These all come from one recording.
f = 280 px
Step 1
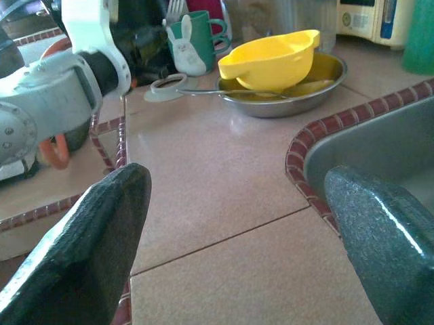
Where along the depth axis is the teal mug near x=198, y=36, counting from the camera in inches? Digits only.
17.5
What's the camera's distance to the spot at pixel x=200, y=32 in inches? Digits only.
17.4
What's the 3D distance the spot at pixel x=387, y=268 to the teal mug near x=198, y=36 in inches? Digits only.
17.6
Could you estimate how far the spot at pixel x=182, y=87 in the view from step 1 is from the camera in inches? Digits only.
17.5
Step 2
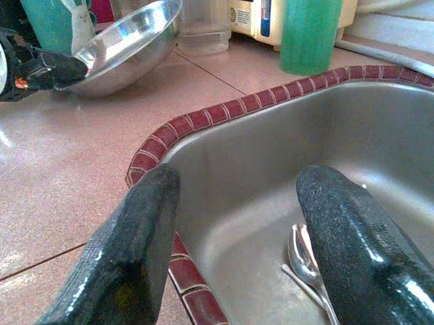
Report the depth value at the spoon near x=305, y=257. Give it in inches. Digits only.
11.3
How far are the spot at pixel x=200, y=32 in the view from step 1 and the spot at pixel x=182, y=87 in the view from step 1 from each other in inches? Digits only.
3.7
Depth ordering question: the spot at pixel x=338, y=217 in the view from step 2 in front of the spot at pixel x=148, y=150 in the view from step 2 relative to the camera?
yes
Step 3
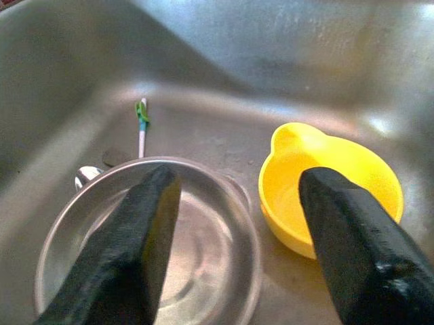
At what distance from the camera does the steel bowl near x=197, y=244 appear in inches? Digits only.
8.5
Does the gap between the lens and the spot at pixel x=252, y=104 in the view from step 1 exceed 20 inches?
no
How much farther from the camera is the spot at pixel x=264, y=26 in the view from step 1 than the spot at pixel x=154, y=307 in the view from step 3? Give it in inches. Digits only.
14.8
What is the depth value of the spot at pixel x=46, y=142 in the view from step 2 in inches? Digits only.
9.0
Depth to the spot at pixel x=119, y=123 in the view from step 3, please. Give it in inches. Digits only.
13.1
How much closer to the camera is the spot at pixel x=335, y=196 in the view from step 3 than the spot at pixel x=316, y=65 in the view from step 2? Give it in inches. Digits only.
9.1
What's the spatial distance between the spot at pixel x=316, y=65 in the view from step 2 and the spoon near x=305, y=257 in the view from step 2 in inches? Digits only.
8.4
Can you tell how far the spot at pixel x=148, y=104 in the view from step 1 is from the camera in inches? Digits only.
17.2
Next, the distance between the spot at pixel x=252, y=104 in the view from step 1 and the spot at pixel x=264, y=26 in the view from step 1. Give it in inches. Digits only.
8.5
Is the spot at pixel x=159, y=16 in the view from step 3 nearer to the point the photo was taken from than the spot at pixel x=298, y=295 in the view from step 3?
no
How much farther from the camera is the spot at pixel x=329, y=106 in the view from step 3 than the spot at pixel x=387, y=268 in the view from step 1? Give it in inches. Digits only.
8.7
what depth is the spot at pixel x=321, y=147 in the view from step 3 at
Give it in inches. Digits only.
9.7
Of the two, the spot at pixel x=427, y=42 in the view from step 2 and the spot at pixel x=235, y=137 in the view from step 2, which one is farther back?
spot at pixel x=427, y=42 in the view from step 2
